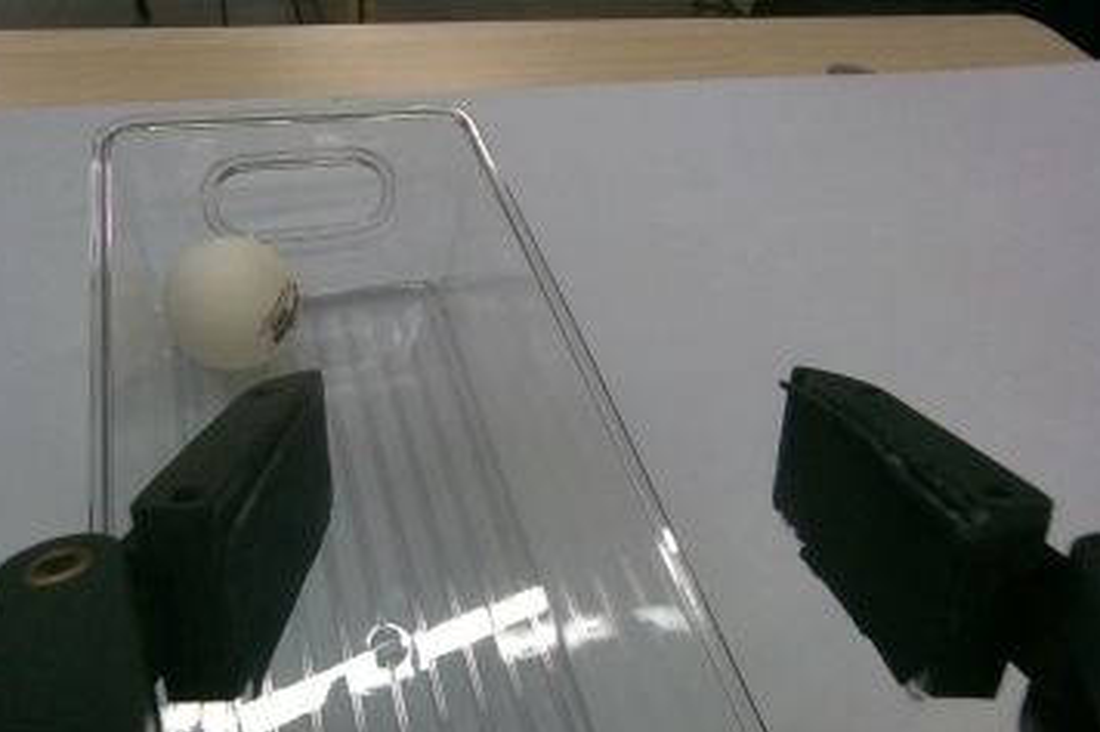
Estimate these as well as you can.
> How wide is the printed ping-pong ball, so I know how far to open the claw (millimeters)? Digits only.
37
